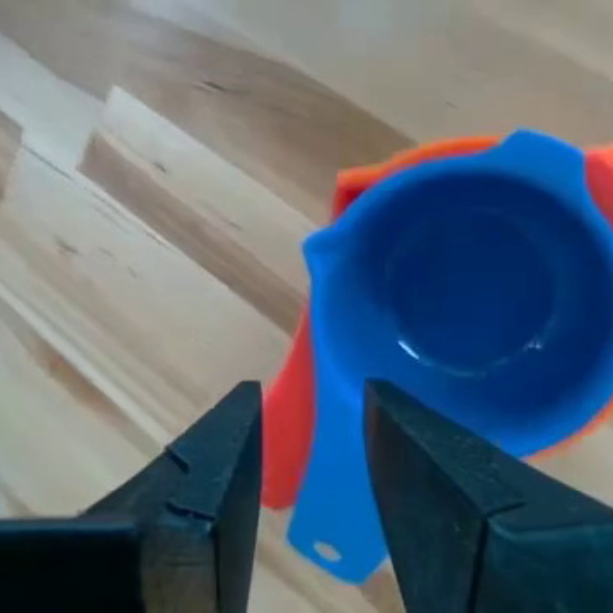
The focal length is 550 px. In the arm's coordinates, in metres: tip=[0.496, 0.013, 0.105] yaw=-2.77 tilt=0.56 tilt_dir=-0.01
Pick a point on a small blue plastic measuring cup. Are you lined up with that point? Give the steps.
Small blue plastic measuring cup: at (472, 273)
Going straight down, the gripper lands at: (418, 334)
Offset right in the picture: about 0.015 m
Offset up in the picture: about 0.021 m
Picture right, in the arm's axes = (cos(yaw), sin(yaw)) = (cos(-2.77), sin(-2.77)) = (-0.932, -0.363)
Picture up, in the arm's axes = (-sin(yaw), cos(yaw)) = (0.363, -0.932)
Move = offset right * picture right + offset up * picture up = 0.015 * (-0.932, -0.363) + 0.021 * (0.363, -0.932) = (-0.006, -0.025) m
New position = tip + move = (0.496, 0.013) + (-0.006, -0.025) = (0.490, -0.012) m
Length of the move = sqrt((-0.006)^2 + (-0.025)^2) = 0.026 m
Lined up (within 0.02 m)? 0.026 >= 0.02, so no
